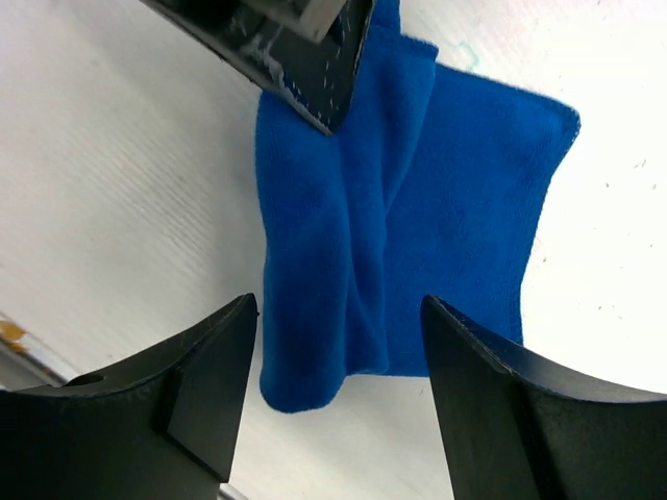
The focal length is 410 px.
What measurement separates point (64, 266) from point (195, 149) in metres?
0.077

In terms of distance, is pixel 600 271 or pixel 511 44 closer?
pixel 511 44

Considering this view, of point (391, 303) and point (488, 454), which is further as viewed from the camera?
point (391, 303)

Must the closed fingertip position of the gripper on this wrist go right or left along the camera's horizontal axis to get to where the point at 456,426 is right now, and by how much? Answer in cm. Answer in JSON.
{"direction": "right", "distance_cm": 3.2}

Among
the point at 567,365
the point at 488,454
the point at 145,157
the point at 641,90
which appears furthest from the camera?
the point at 567,365

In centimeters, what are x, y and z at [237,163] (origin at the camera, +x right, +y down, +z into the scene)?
(-4.5, -4.0, 17.7)

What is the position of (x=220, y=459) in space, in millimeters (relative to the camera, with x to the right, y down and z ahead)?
(-32, 54, 107)

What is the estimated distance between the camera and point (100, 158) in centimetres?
16.8

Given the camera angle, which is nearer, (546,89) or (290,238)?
(290,238)

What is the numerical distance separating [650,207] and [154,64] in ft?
0.811

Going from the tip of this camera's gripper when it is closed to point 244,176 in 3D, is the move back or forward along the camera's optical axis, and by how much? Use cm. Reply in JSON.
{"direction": "forward", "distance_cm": 2.9}

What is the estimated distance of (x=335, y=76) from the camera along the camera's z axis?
0.127 m

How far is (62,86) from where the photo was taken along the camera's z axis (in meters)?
0.160

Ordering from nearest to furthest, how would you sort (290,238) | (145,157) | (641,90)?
(290,238), (145,157), (641,90)

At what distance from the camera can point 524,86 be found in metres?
0.187

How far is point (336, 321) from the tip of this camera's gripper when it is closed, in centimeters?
0.7

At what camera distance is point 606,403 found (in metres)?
0.049

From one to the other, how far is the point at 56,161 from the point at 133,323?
7.5 centimetres

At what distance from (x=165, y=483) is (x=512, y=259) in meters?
0.180

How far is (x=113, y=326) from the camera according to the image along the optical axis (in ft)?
0.606

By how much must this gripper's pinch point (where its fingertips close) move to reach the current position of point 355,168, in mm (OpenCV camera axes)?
(7, -52, 11)

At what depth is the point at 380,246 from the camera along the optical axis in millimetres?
169

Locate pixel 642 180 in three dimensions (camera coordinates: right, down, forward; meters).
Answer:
(0.154, -0.039, 0.207)

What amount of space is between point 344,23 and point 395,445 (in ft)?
0.660

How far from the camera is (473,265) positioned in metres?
0.203

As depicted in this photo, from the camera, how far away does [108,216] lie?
0.570 feet

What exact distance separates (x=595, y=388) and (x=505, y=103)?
0.487 feet
